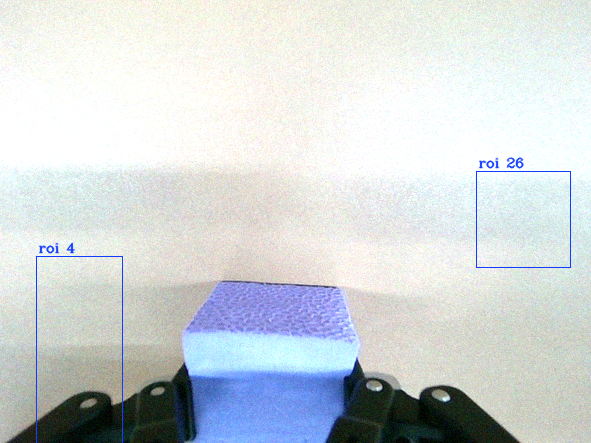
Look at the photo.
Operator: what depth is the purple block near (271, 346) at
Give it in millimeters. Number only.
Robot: 116
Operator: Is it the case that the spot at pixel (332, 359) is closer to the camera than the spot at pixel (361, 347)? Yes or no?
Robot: yes
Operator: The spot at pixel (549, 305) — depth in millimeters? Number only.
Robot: 184
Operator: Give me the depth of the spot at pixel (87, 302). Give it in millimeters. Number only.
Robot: 177
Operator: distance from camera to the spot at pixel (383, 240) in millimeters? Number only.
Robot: 177
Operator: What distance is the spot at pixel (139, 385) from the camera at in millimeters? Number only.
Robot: 181
